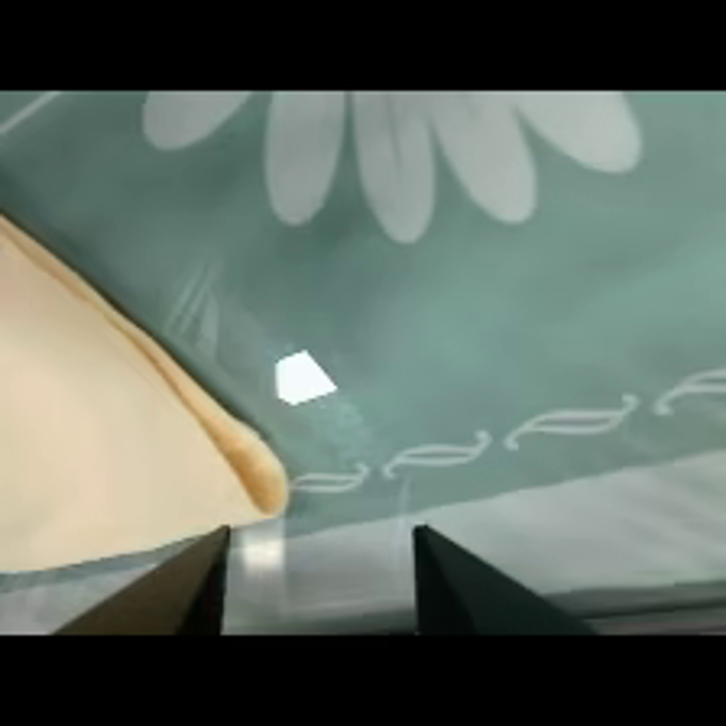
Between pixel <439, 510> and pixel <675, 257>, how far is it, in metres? 0.112 metres.
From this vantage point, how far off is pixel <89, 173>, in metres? 0.177 metres.
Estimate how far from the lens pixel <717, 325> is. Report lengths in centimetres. 17.5 centimetres.
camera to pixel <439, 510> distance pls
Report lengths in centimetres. 24.4 centimetres.
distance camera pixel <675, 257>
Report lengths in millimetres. 164 millimetres.
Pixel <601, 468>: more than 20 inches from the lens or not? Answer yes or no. No.
